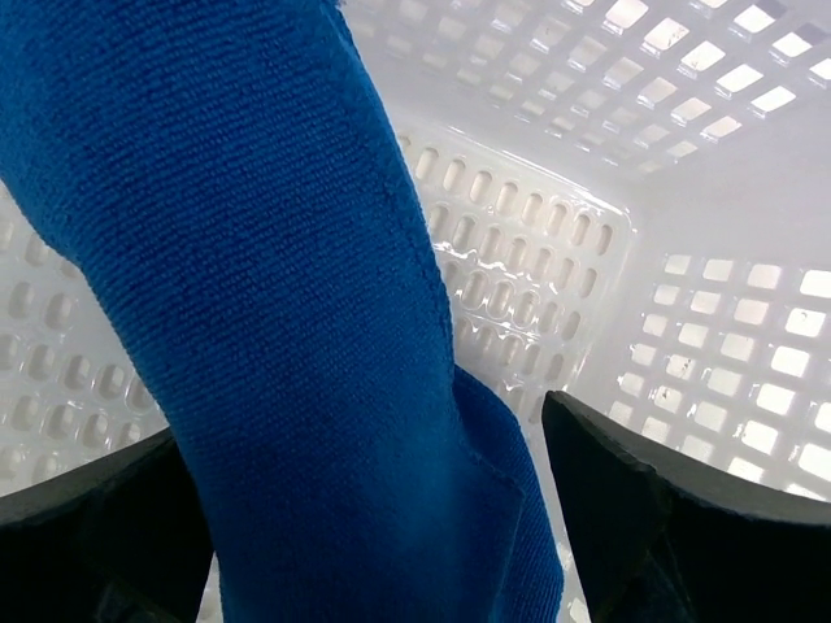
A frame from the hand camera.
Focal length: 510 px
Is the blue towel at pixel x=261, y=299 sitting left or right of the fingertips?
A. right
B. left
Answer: B. left
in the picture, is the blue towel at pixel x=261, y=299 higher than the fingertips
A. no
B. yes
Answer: B. yes
